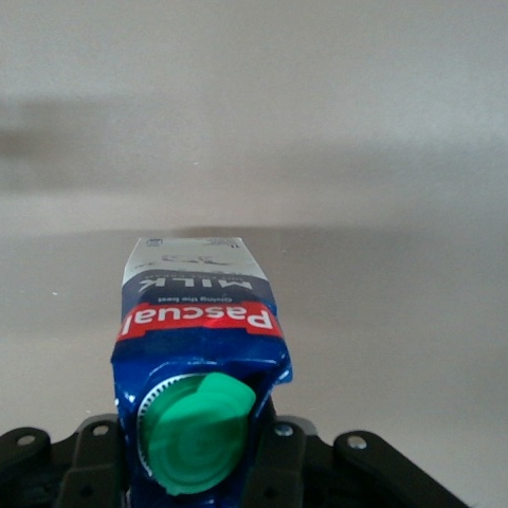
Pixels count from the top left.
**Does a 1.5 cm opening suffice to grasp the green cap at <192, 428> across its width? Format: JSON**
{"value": false}

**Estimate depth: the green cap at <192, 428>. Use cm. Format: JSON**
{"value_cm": 11}

